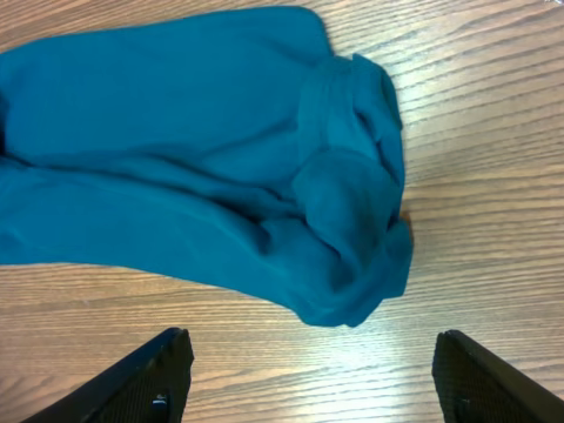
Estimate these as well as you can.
Does pixel [51, 290] sit beyond the 19 cm mark from the camera? Answer yes or no. yes
How far are pixel [474, 22] and pixel [51, 290] from each other? approx. 49.8 cm
Taking 60 cm as the threshold, is pixel [241, 166] beyond it from the camera? Answer yes or no. no
How far from the camera would you say pixel [11, 230] is? approx. 41.5 cm
How far is pixel [241, 166] located from pixel [11, 230]? approx. 26.6 cm
What's farther from the viewpoint: pixel [522, 381] or pixel [307, 254]? pixel [307, 254]
please estimate depth for pixel [66, 373] approx. 46.9 cm
